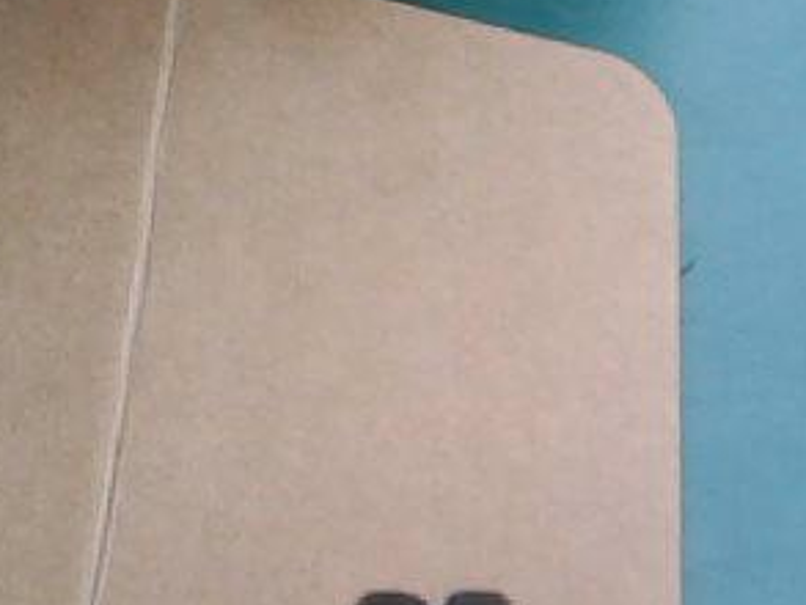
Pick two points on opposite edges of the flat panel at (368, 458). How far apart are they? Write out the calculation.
Physical size: about 9.9 cm
Edges: (127, 427), (675, 499)
Apparent size = sqrt((675 - 127)^2 + (499 - 427)^2) = 553 px
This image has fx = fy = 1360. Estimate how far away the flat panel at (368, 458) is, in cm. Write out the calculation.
Distance = focal length * physical size / apparent size = 1360 * 9.9 / 553 = 24.3 cm
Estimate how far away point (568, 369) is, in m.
0.246
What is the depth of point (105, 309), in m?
0.258
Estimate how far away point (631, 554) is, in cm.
23.3
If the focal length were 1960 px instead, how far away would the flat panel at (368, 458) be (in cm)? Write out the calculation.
Distance = focal length * physical size / apparent size = 1960 * 9.9 / 553 = 35.1 cm
